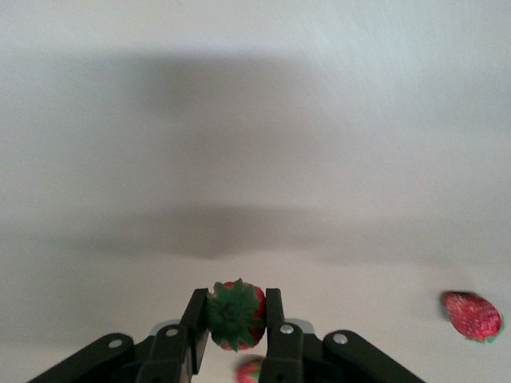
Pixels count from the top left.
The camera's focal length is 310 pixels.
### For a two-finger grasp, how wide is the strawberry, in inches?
1.0 inches

